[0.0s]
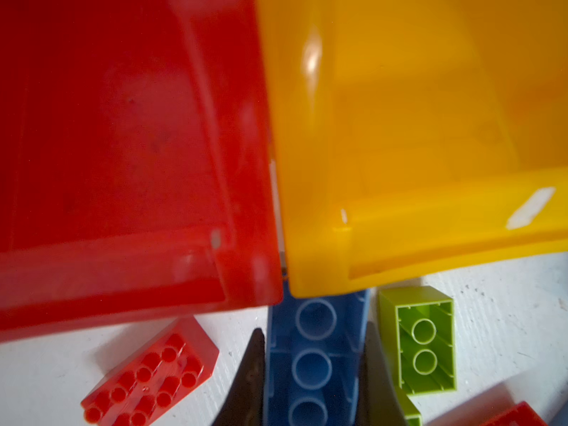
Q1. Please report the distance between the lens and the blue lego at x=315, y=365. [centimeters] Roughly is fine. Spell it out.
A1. Seven centimetres

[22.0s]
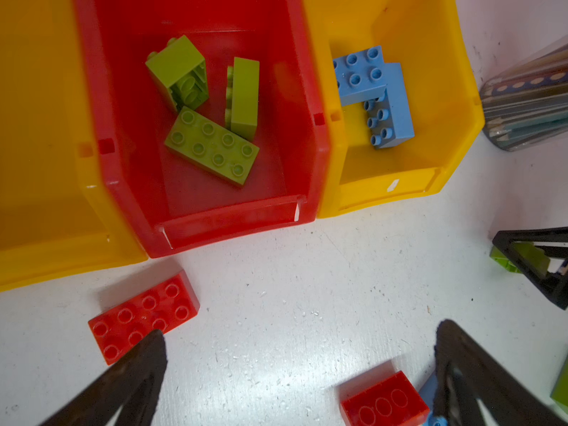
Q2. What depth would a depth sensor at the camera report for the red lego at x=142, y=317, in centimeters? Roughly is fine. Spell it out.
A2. Seventeen centimetres

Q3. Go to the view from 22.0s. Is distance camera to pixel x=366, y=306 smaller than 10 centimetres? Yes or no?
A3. No

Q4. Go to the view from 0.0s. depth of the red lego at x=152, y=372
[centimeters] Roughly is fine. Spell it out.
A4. Twelve centimetres

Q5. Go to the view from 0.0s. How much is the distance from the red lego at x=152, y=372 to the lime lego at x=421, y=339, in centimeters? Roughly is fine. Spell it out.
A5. Fourteen centimetres

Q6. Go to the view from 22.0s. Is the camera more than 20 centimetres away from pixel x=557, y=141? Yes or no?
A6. Yes

